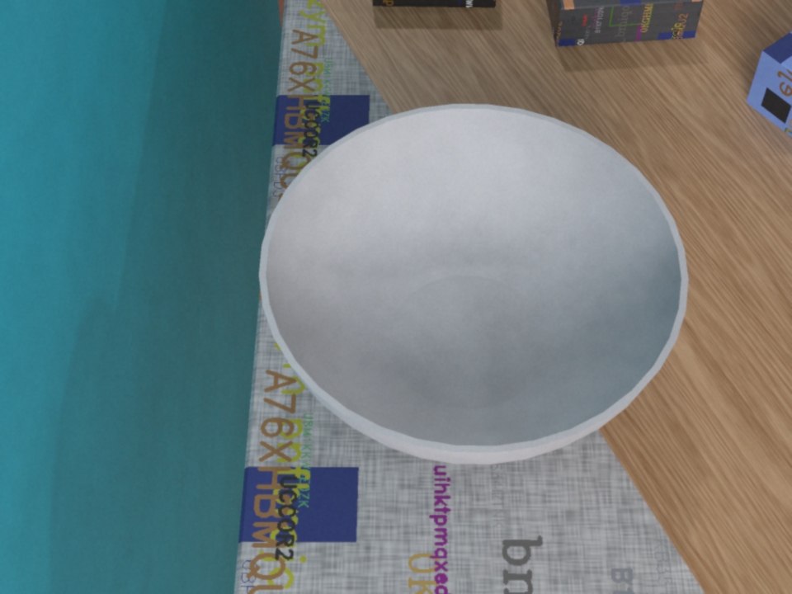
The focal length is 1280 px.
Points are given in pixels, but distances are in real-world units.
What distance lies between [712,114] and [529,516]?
0.862 ft

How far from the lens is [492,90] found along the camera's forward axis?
709mm

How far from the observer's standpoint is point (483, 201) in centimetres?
63.5

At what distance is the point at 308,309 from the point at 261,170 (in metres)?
0.812

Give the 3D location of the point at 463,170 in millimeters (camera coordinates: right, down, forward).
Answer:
(33, -62, 630)

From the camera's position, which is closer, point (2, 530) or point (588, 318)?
point (2, 530)

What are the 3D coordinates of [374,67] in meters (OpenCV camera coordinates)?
(-0.012, -0.129, 0.720)

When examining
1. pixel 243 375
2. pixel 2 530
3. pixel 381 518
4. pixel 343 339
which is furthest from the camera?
pixel 243 375

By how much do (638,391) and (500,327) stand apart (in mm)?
109

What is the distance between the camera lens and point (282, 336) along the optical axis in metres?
0.547

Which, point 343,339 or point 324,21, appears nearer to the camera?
point 343,339

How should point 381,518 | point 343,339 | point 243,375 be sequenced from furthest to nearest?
1. point 243,375
2. point 343,339
3. point 381,518

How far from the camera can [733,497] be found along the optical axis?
22.40 inches

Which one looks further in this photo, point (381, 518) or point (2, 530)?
point (381, 518)

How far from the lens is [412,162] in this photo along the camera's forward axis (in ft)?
2.048

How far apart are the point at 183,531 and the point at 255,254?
18.19 inches

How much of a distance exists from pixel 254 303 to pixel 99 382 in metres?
0.653

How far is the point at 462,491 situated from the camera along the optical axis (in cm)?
57.2

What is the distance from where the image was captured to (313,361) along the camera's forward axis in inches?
22.56

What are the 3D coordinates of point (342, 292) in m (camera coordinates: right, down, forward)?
(-0.026, -0.002, 0.614)

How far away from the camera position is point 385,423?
0.569 meters

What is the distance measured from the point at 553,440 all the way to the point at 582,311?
11.7cm

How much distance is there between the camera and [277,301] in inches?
22.31
